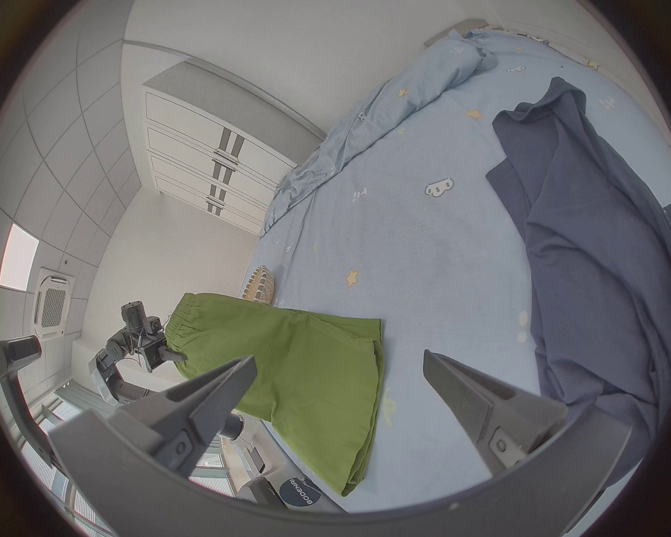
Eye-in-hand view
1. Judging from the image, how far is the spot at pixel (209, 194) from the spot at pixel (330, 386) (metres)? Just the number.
2.366
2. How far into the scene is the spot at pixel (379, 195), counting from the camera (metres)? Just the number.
0.395
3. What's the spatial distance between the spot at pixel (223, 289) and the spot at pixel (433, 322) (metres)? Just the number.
3.058
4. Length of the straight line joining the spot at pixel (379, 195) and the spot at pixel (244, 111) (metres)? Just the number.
1.492
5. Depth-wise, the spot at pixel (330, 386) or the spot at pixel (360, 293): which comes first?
spot at pixel (330, 386)
